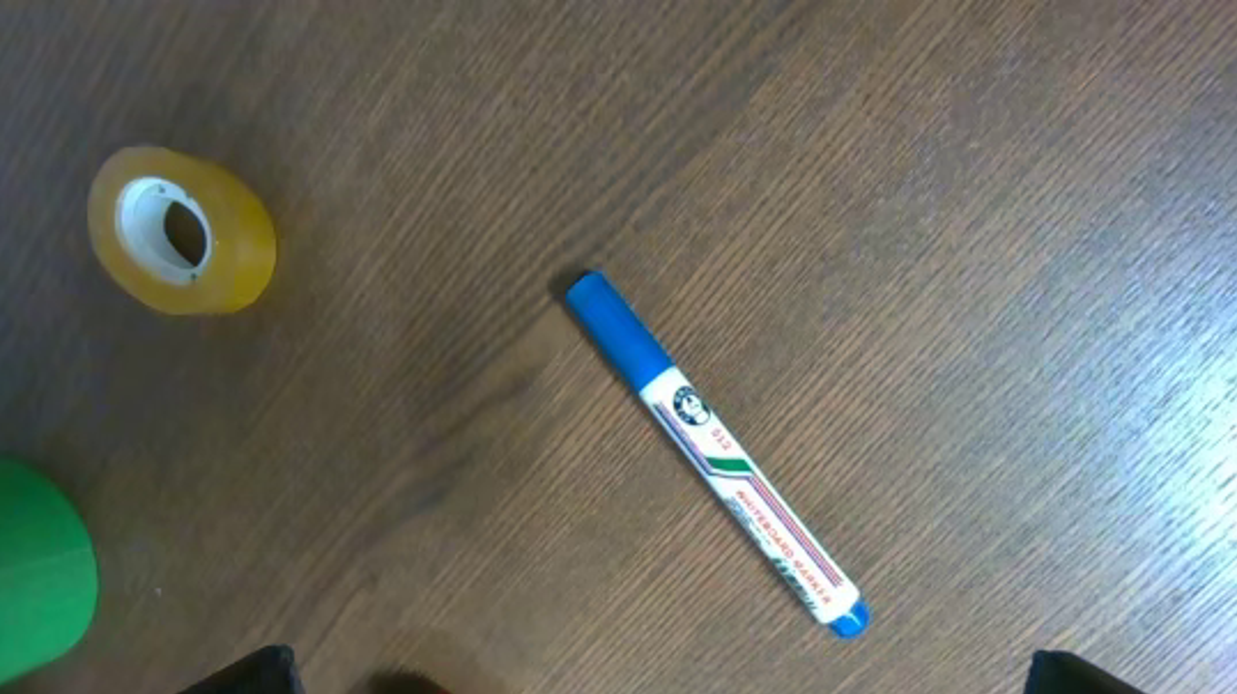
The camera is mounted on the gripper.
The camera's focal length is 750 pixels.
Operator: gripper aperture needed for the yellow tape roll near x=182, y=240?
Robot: 0.060 metres
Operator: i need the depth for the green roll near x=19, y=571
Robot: 0.263 metres
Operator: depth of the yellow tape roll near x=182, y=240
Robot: 0.263 metres
